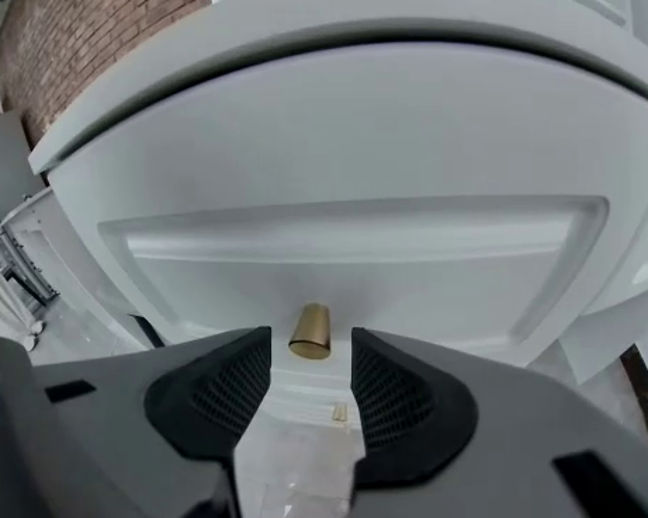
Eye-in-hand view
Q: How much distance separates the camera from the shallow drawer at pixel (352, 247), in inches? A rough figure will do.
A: 4
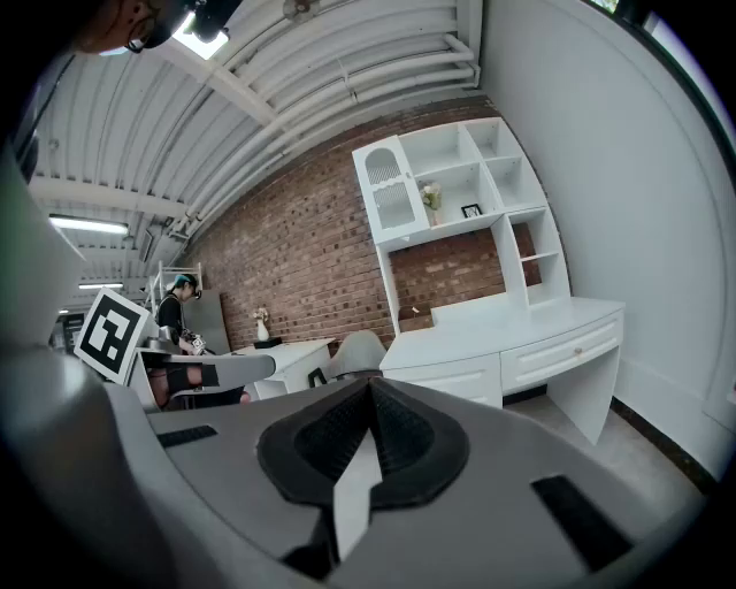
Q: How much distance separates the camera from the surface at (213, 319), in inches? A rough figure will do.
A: 69
